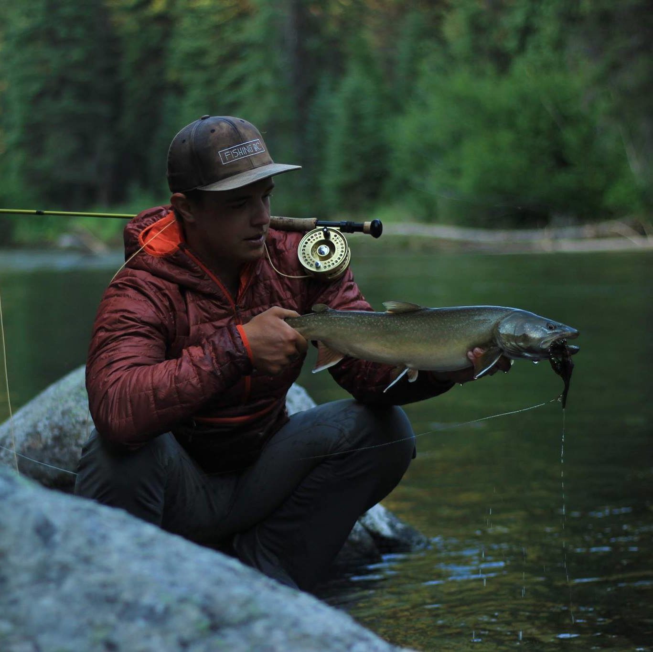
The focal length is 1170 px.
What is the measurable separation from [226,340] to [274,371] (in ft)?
0.52

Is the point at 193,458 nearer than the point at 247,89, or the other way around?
the point at 193,458

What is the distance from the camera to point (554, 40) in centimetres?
3797

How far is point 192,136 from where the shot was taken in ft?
11.2

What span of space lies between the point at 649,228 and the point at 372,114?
72.9 ft

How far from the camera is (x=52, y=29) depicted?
61.4 m

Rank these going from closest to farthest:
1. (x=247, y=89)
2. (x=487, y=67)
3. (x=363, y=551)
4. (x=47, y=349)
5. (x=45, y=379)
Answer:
(x=363, y=551)
(x=45, y=379)
(x=47, y=349)
(x=487, y=67)
(x=247, y=89)

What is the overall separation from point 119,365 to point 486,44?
4675 centimetres

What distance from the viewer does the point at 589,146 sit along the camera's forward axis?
3069cm

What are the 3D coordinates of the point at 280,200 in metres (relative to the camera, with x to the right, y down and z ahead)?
(-1.93, -5.25, 48.81)

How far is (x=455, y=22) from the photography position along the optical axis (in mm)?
49750

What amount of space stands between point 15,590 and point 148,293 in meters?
1.74

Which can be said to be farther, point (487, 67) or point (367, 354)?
point (487, 67)

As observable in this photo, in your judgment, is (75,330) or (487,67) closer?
(75,330)

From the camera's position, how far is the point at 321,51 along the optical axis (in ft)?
177

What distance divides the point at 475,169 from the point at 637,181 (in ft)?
15.7

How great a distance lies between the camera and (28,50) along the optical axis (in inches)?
2386

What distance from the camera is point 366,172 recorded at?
158 feet

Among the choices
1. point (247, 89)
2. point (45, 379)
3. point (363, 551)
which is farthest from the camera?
point (247, 89)

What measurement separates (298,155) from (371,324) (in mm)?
49095

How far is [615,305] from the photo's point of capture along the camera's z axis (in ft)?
47.8

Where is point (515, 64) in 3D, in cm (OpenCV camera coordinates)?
(644, -892, 3991)

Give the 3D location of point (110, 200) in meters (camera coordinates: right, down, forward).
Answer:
(-11.58, -6.74, 62.72)
